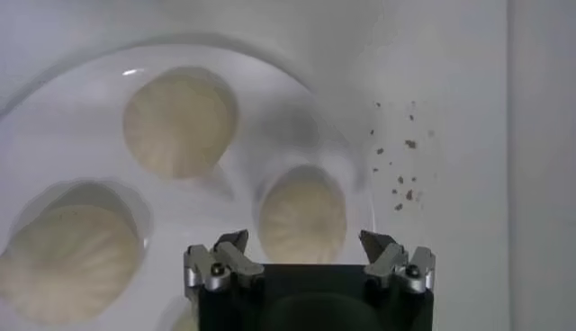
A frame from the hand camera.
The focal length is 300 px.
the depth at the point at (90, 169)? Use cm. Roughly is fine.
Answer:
22 cm
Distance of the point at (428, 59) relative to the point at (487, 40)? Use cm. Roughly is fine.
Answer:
9 cm
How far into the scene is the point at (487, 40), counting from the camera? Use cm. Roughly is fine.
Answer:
34 cm
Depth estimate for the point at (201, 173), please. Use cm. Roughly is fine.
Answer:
25 cm
